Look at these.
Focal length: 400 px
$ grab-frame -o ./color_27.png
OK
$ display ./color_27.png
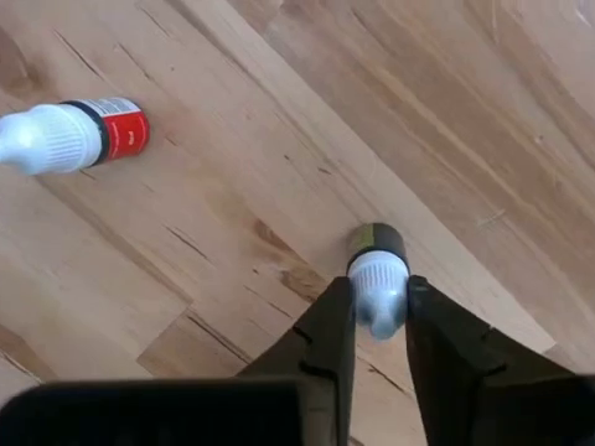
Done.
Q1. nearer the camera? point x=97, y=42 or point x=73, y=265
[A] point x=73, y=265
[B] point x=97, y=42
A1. [B] point x=97, y=42

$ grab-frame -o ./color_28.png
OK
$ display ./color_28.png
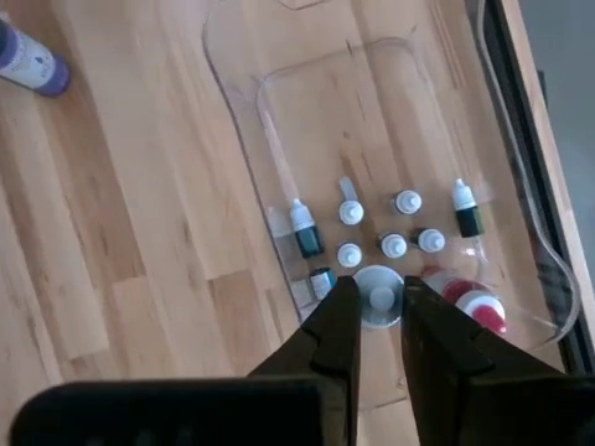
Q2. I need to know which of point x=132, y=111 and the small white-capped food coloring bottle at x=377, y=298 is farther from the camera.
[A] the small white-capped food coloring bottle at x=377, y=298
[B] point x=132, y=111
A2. [B] point x=132, y=111

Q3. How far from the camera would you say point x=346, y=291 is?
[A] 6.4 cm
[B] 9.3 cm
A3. [B] 9.3 cm

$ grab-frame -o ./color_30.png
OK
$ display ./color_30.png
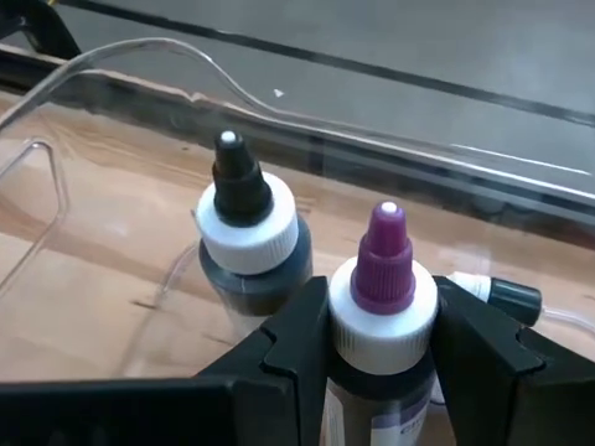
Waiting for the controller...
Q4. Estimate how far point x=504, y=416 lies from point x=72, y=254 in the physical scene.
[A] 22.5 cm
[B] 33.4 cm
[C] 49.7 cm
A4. [A] 22.5 cm

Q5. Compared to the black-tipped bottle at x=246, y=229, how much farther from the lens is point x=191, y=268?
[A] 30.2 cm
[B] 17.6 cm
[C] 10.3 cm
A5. [C] 10.3 cm

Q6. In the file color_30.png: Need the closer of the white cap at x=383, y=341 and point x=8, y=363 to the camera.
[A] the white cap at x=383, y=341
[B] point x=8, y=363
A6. [A] the white cap at x=383, y=341

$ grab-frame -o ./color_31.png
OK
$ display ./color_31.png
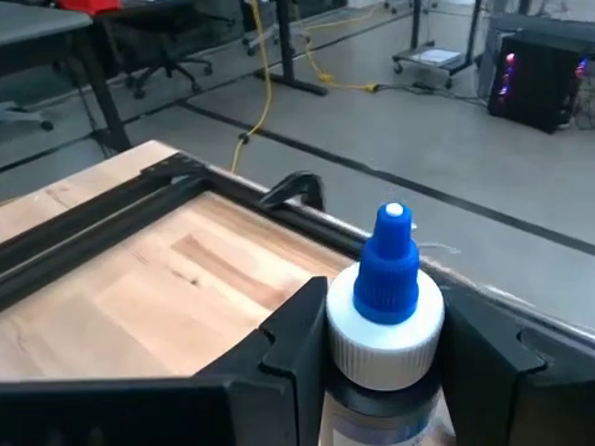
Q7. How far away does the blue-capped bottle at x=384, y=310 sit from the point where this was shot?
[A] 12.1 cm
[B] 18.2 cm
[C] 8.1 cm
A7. [C] 8.1 cm

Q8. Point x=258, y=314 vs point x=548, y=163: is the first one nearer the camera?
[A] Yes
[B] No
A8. [A] Yes

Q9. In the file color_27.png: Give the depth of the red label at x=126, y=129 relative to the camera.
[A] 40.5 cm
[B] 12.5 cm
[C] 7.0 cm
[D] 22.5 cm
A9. [B] 12.5 cm

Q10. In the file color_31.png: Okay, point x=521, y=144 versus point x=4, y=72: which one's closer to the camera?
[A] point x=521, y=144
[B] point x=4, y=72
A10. [B] point x=4, y=72

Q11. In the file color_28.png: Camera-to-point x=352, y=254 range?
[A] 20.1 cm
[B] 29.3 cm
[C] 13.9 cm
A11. [B] 29.3 cm

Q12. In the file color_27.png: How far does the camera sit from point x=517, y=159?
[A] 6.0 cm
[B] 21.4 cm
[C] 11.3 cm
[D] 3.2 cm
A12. [C] 11.3 cm

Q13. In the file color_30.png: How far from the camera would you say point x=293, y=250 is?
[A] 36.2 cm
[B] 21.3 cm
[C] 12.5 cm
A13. [C] 12.5 cm

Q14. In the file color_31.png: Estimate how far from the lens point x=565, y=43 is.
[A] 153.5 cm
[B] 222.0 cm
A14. [B] 222.0 cm

